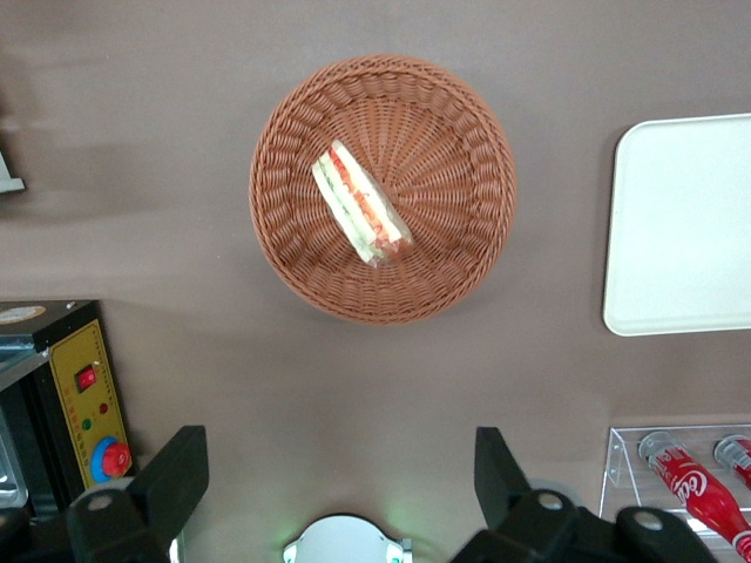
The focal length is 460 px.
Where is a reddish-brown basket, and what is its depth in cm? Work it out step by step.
Pixel: (413, 123)
Edges: (382, 55), (382, 324)
Apparent size = 324 - 55 = 269 px
Physical size ≈ 29.1 cm
Distance from the camera = focal length × physical size / apparent size = 460 × 29.1 / 269 = 49.8 cm
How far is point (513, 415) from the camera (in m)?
0.642
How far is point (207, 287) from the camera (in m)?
0.594
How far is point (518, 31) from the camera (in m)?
0.495
